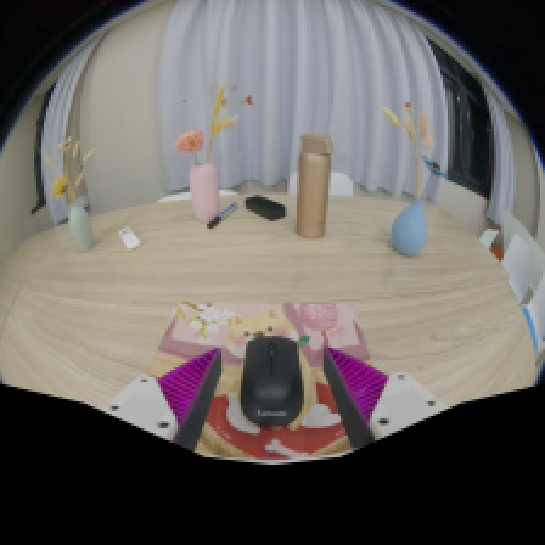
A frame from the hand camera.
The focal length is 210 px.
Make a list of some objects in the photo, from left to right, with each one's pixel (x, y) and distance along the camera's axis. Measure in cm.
- small white box: [125, 234], 45.7 cm
- pink cartoon mouse pad: [195, 329], 25.4 cm
- pink vase: [203, 178], 43.7 cm
- black computer mouse: [271, 383], 17.0 cm
- black case: [271, 210], 50.3 cm
- gold tumbler bottle: [317, 149], 33.0 cm
- white chair: [339, 183], 101.4 cm
- blue vase: [409, 232], 35.7 cm

